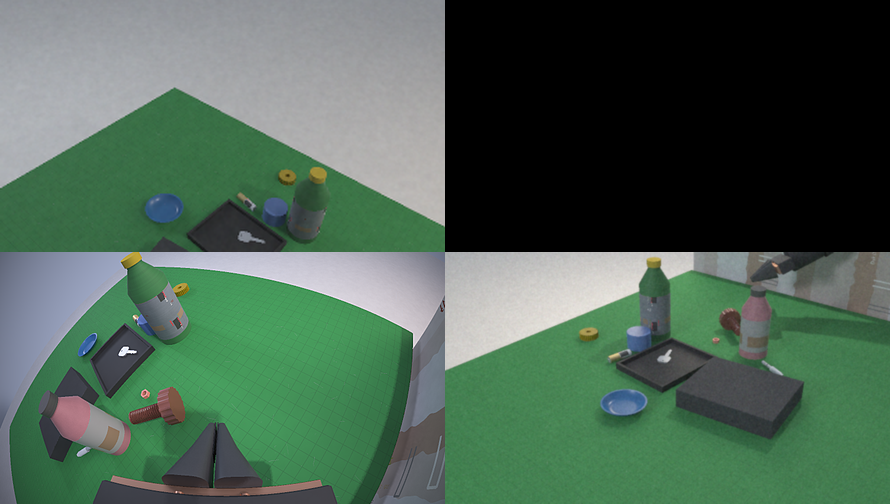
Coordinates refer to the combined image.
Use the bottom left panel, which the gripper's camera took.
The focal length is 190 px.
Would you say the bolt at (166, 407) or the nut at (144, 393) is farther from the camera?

the nut

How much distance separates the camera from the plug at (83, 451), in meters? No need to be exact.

0.26 m

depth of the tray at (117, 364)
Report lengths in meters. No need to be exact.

0.35 m

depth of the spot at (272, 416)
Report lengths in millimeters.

220 mm

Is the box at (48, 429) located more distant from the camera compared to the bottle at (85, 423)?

yes

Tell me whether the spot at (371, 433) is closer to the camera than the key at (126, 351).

yes

